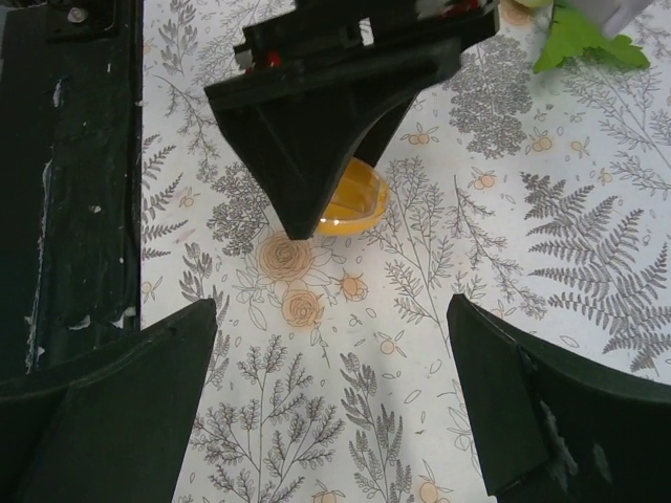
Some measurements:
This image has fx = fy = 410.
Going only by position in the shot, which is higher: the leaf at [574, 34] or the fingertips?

The leaf at [574, 34] is higher in the shot.

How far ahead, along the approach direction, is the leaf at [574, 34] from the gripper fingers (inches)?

Close to 10.0 inches.

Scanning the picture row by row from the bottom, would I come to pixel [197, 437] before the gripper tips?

Yes.

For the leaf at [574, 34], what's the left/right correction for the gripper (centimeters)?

It's 18.5 centimeters to the right.

